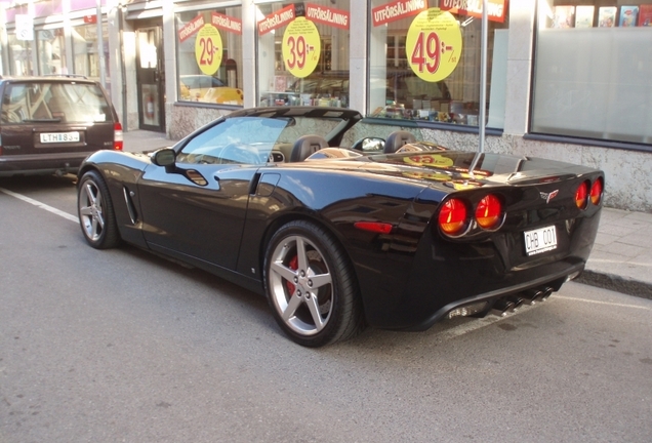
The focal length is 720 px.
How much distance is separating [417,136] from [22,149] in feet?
18.2

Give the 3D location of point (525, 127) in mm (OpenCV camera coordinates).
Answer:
(2596, -1221, 9312)

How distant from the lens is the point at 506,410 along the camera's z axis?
11.5ft

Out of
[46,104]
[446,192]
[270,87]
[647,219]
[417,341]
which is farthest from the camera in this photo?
[270,87]

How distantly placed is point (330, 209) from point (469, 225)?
0.80 m

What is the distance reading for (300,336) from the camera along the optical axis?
4301 millimetres

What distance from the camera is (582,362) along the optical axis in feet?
13.5

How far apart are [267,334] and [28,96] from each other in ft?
21.8

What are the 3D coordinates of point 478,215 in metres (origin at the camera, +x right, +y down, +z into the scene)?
(0.79, -0.03, 3.70)

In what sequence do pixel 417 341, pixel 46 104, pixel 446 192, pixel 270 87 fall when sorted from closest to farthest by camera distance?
pixel 446 192 → pixel 417 341 → pixel 46 104 → pixel 270 87

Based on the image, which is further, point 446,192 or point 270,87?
point 270,87

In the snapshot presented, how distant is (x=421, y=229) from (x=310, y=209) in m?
0.79

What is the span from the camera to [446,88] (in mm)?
10406

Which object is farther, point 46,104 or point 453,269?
point 46,104

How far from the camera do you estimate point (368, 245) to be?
3.82m

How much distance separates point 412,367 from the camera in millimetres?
4020

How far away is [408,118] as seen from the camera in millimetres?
11031

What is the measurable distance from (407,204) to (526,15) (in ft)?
20.9

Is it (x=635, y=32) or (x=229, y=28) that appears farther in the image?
(x=229, y=28)

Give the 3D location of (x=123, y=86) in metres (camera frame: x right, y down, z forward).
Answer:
(-5.25, -3.50, 18.55)

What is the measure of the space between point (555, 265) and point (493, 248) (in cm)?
61

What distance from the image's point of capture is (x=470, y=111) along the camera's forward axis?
10.2 metres

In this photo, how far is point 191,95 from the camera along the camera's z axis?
628 inches
